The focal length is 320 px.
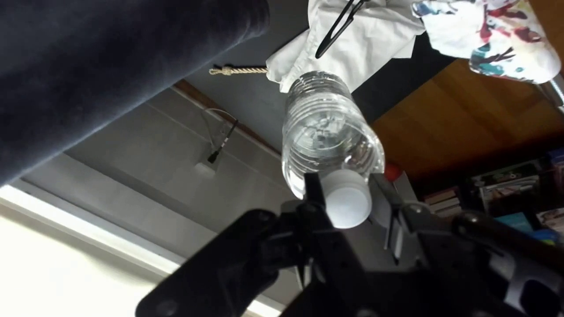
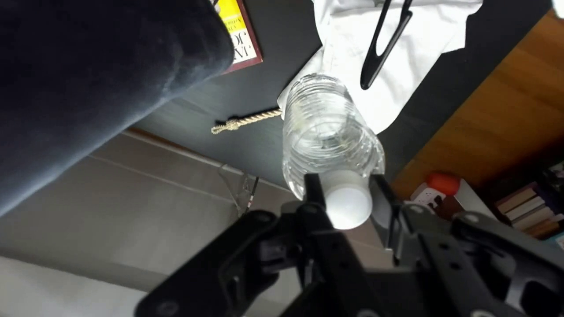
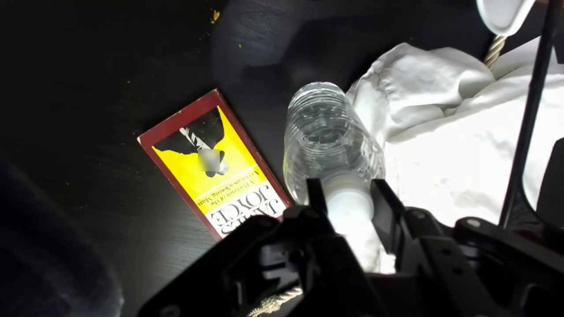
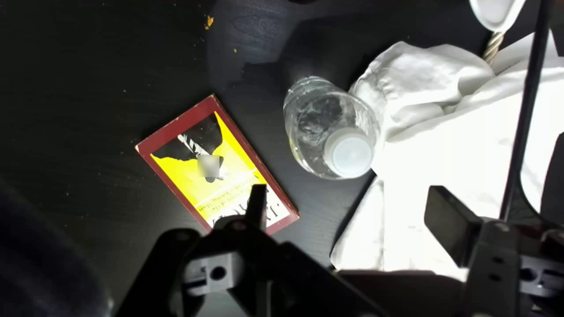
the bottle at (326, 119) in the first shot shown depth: 20 centimetres.
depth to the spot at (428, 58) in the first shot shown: 74 centimetres.
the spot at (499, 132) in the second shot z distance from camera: 131 centimetres.
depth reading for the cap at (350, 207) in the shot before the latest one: 15 centimetres.
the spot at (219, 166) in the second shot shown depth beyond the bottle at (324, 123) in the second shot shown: 98 centimetres.
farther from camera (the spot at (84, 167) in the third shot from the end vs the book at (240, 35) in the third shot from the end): The spot at (84, 167) in the third shot from the end.
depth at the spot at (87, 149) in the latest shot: 37 centimetres.
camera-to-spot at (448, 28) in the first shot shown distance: 40 centimetres.
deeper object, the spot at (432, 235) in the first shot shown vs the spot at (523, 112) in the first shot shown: The spot at (523, 112) in the first shot shown.
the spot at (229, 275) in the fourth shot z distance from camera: 12 centimetres.
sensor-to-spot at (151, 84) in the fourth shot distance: 34 centimetres.
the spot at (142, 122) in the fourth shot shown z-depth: 36 centimetres.
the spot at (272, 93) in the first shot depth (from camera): 85 centimetres.
